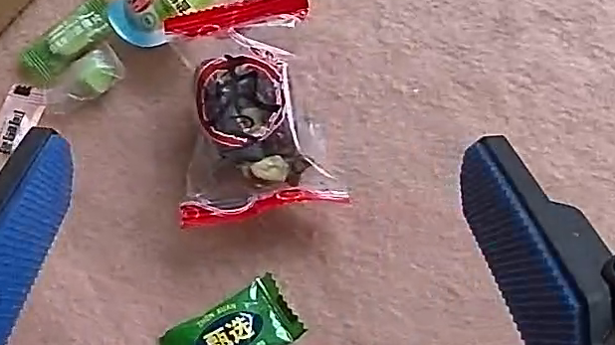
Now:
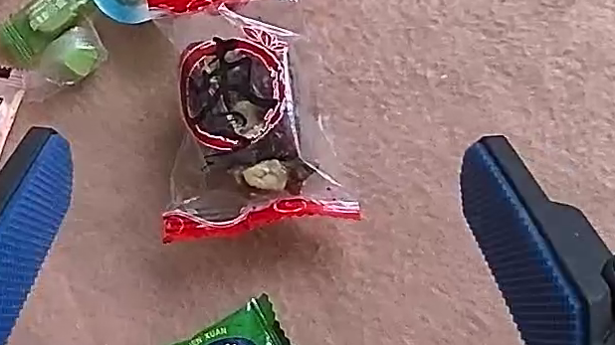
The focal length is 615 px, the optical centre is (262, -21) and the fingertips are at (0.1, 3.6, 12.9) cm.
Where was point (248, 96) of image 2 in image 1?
[255, 103]
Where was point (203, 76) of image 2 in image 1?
[216, 86]
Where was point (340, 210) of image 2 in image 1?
[333, 198]
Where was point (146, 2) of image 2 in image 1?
[162, 28]
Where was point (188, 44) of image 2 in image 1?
[202, 61]
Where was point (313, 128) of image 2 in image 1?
[307, 133]
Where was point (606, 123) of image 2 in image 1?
[554, 127]
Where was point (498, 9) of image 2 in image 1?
[460, 35]
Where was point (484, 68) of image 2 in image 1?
[449, 83]
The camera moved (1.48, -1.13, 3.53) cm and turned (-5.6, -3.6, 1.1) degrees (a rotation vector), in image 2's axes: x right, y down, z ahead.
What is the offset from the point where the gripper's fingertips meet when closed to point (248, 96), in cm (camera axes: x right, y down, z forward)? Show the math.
Match in image 1: (255, 103)
Lens distortion: small
Corrected for the turn = (255, 103) rotated by (5.6, 3.6, -1.1) degrees = (295, 41)
Shift in y = 41 − 96 = -55 px
Pixels from centre = 41 − (-21) = 62 px
Depth = (focal length × move down − pixels from centre × move ahead) ÷ shift = (615 × (-1.13) − 62 × 3.53) ÷ (-55) = (-694.95 − 218.86) ÷ (-55) = -913.81 ÷ (-55) = 16.6 cm
Right of the camera = (x − centre x) × depth ÷ focal length = (248 − 262) × 16.6 ÷ 615 = -0.4 cm
Down from the camera = (y − centre y) × depth ÷ focal length = (96 − (-21)) × 16.6 ÷ 615 = 3.2 cm
From the fingertips = (right, down, depth) − fingertips = (-0.4, 3.2, 16.6) − (0.1, 3.6, 12.9) = (-0.5, -0.4, 3.7) cm
Would the fingertips close on that exact spot? no
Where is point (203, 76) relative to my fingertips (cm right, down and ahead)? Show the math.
Match in image 1: (216, 86)
Lens distortion: small
Corrected for the turn = (216, 86) rotated by (5.6, 3.6, -1.1) degrees = (257, 25)
Shift in x = 257 − 203 = 54 px
Pixels from centre = 257 − 262 = -5 px
Depth = (focal length × move right − pixels from centre × move ahead) ÷ shift = (615 × 1.48 − (-5) × 3.53) ÷ 54 = (910.2 − (-17.65)) ÷ 54 = 927.85 ÷ 54 = 17.2 cm
Right of the camera = (x − centre x) × depth ÷ focal length = (203 − 262) × 17.2 ÷ 615 = -1.7 cm
Down from the camera = (y − centre y) × depth ÷ focal length = (76 − (-21)) × 17.2 ÷ 615 = 2.7 cm
From the fingertips = (right, down, depth) − fingertips = (-1.7, 2.7, 17.2) − (0.1, 3.6, 12.9) = (-1.8, -0.9, 4.3) cm
Would the fingertips close on that exact spot? no
